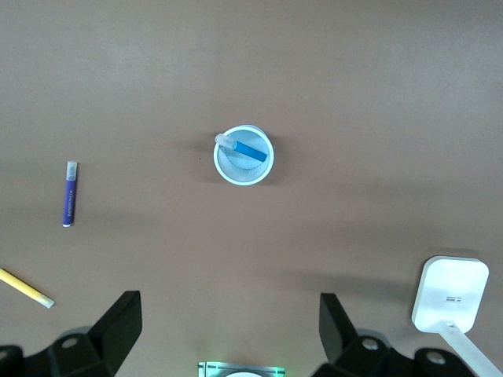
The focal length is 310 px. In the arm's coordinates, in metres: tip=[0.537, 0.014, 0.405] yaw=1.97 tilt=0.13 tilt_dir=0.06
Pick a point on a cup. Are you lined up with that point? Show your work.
Cup: at (245, 169)
Spot straight below the gripper: (252, 180)
Gap right in the image ≈ -0.016 m
Gap up in the image ≈ 0.003 m
Image right, in the arm's axes = (cos(yaw), sin(yaw)) = (cos(1.97), sin(1.97)) = (-0.389, 0.921)
Image up, in the arm's axes = (-sin(yaw), cos(yaw)) = (-0.921, -0.389)
Move = gap right · image right + gap up · image up = -0.016 · (-0.389, 0.921) + 0.003 · (-0.921, -0.389) = (0.003, -0.016) m
Goal = tip + move = (0.537, 0.014) + (0.003, -0.016) = (0.540, -0.002) m
Length of the move = √(0.003² + (-0.016)²) = 0.016 m
Lined up (within 0.02 m)? 0.016 < 0.02, so yes
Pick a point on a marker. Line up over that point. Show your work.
Marker: at (244, 148)
Spot straight below the gripper: (252, 180)
Gap right in the image ≈ -0.015 m
Gap up in the image ≈ 0.047 m
Image right, in the arm's axes = (cos(yaw), sin(yaw)) = (cos(1.97), sin(1.97)) = (-0.389, 0.921)
Image up, in the arm's axes = (-sin(yaw), cos(yaw)) = (-0.921, -0.389)
Move = gap right · image right + gap up · image up = -0.015 · (-0.389, 0.921) + 0.047 · (-0.921, -0.389) = (-0.037, -0.032) m
Goal = tip + move = (0.537, 0.014) + (-0.037, -0.032) = (0.500, -0.018) m
Length of the move = √((-0.037)² + (-0.032)²) = 0.049 m
Lined up before the move (within 0.02 m)? 0.049 ≥ 0.02, so no
